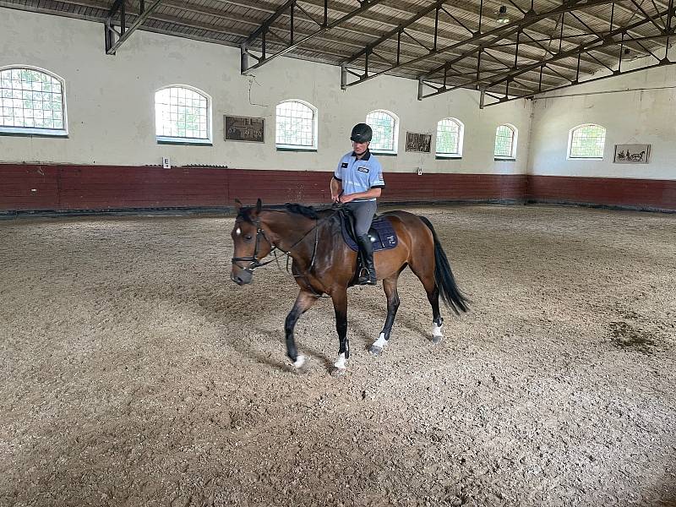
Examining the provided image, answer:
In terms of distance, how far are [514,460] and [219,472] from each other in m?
1.56

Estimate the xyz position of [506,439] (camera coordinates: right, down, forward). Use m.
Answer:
(0.99, 1.09, 2.63)

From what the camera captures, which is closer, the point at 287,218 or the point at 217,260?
the point at 287,218

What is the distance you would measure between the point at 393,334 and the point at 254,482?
2334 mm

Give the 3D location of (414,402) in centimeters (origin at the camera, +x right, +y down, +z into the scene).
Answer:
(52, 101, 304)

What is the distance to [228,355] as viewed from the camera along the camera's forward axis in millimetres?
3750

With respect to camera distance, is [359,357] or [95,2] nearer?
[359,357]

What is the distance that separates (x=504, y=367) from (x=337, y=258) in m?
1.62

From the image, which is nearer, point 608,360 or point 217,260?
point 608,360

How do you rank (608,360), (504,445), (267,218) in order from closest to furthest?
(504,445) → (267,218) → (608,360)

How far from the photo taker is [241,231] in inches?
121

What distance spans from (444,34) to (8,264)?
1358cm

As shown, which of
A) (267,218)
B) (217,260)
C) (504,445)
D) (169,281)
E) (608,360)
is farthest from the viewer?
(217,260)

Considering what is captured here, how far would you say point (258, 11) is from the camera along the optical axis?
12086 mm

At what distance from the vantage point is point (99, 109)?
1189cm

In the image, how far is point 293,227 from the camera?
332cm

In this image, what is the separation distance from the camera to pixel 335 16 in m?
12.8

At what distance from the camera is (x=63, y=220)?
36.8ft

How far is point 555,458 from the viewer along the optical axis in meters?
2.46

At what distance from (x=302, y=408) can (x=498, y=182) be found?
67.8ft

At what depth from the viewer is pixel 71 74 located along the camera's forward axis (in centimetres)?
1140

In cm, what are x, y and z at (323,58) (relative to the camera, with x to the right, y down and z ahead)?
(-51, -666, 1536)

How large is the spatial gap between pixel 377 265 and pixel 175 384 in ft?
5.88
